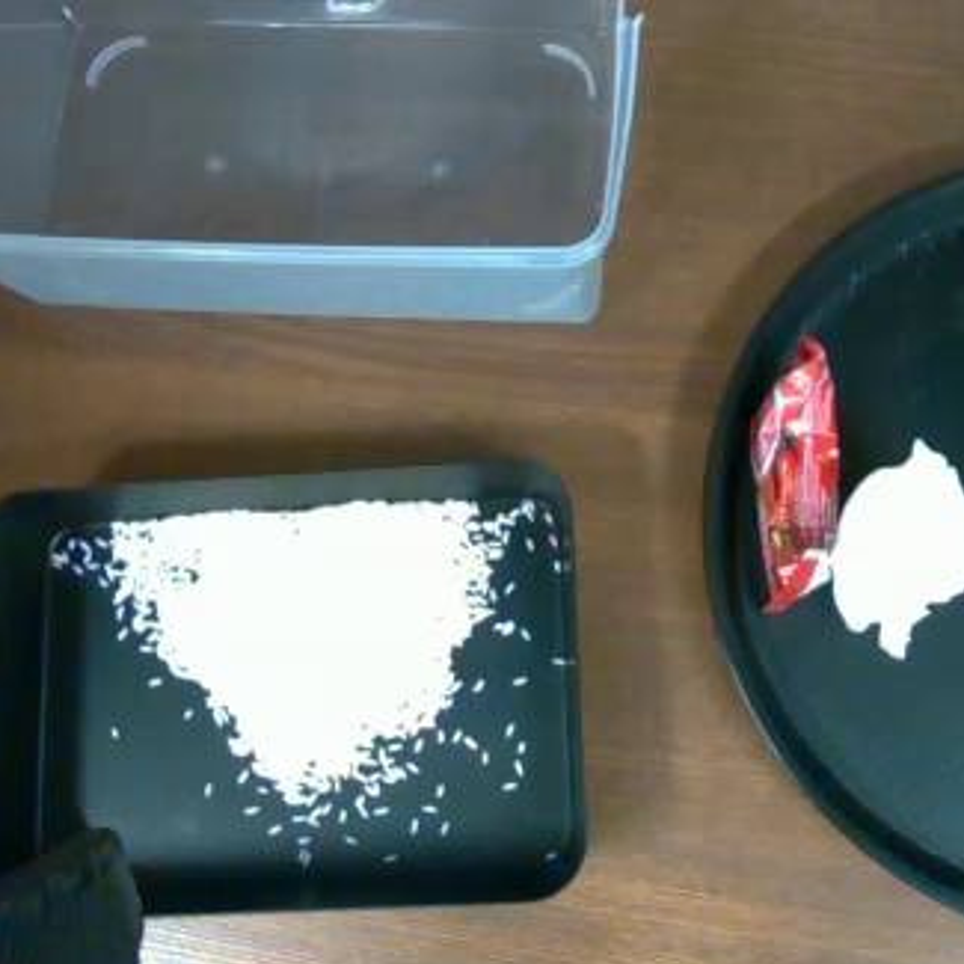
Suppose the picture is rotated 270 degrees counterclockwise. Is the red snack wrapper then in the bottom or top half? bottom
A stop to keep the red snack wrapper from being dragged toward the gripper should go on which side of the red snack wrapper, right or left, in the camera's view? left
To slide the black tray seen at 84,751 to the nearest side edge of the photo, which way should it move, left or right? left
